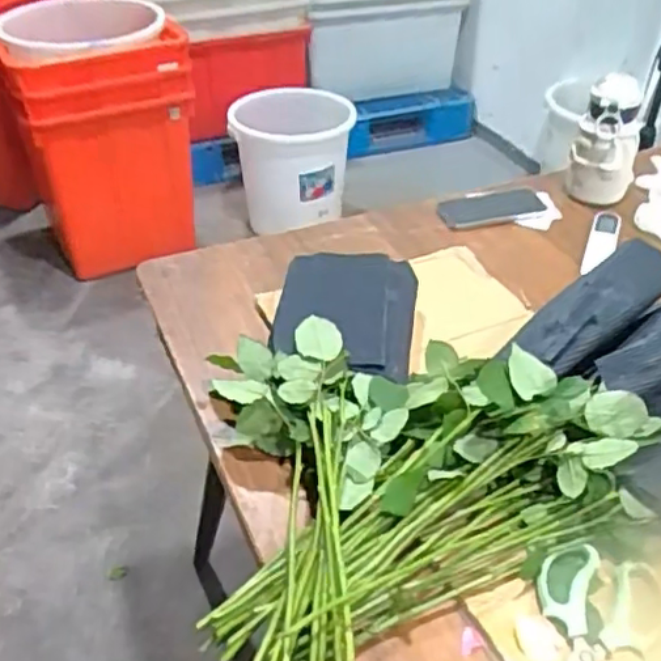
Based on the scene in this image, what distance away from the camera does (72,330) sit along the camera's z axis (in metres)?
2.229

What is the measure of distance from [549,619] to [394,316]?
0.409 metres

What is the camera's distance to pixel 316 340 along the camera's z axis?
0.805 m

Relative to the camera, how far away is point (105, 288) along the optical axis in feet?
7.501

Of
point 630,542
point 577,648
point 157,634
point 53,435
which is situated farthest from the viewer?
point 53,435

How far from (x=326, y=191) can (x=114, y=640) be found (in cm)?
177.6

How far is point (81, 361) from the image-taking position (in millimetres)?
2122

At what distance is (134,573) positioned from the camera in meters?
1.507

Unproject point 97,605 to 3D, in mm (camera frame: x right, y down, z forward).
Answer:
(-447, 528, 1453)

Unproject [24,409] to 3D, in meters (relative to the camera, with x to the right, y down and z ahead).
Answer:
(-0.812, 0.209, 2.029)

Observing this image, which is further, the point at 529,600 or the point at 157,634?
the point at 157,634

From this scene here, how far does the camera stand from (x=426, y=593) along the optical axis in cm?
63.6

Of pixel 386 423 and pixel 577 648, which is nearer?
pixel 577 648

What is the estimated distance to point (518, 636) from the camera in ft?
1.985

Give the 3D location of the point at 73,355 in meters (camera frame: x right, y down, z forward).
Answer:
(-0.724, 0.071, 2.165)

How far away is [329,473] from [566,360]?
0.850ft

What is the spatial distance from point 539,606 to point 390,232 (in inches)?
27.14

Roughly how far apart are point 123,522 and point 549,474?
1126 mm

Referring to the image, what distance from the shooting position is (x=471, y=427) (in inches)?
27.88

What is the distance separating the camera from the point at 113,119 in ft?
8.056

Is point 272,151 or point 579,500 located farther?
point 272,151

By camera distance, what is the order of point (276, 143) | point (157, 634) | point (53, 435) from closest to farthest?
point (157, 634)
point (53, 435)
point (276, 143)

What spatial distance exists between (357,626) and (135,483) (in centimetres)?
115.7
